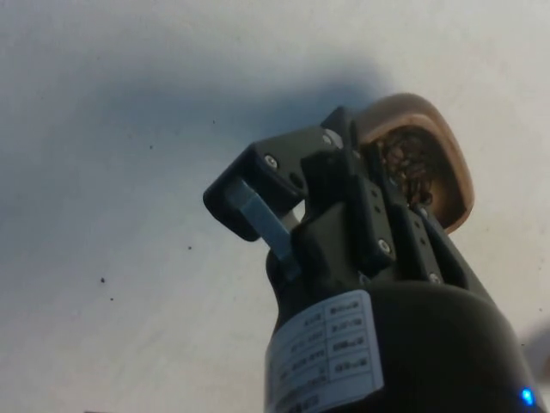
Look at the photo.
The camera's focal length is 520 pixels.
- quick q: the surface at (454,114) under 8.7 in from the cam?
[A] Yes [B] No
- B
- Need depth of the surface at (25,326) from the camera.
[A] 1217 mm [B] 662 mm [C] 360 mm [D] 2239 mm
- C
